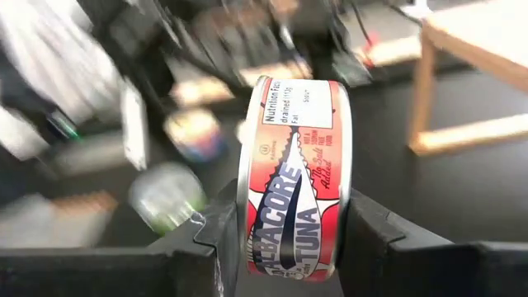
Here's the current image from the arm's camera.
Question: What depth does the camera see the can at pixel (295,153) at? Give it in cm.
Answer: ~8.5 cm

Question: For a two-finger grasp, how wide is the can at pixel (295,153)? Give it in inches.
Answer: ~1.4 in

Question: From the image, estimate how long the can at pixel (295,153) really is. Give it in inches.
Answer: ~2.8 in

